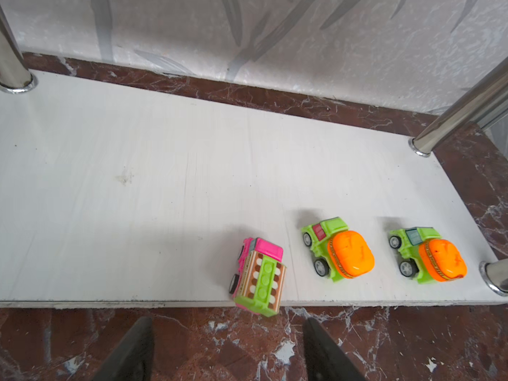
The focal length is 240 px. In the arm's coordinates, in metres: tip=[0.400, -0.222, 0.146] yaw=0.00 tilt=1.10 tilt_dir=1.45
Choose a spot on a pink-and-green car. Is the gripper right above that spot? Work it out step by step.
Pink-and-green car: pixel (258, 277)
Spot straight below the gripper: (189, 359)
Gap right in the image: about 0.028 m
Gap up in the image: about 0.035 m
Image right, in the arm's axes = (cos(yaw), sin(yaw)) = (cos(0.00), sin(0.00)) = (1.000, 0.000)
Image up, in the arm's axes = (-sin(yaw), cos(yaw)) = (0.000, 1.000)
Move = gap right * image right + gap up * image up = 0.028 * (1.000, 0.000) + 0.035 * (0.000, 1.000) = (0.028, 0.035) m
Target = tip + move = (0.400, -0.222) + (0.028, 0.035) = (0.428, -0.187) m
Length of the move = sqrt(0.028^2 + 0.035^2) = 0.045 m
Lined up (within 0.02 m)? 0.045 >= 0.02, so no
